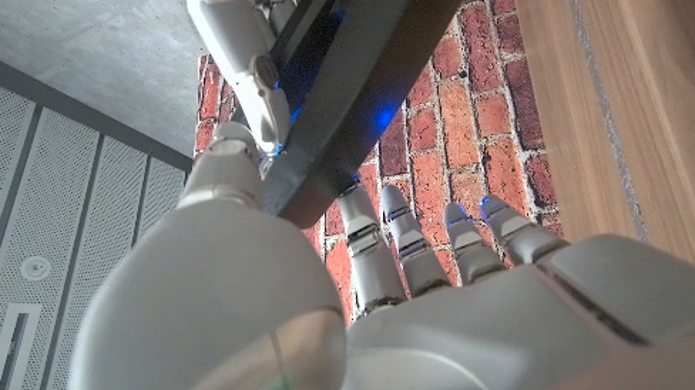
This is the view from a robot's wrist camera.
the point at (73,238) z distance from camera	123.0 centimetres
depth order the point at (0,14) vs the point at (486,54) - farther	the point at (0,14)
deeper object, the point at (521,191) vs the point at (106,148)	the point at (106,148)
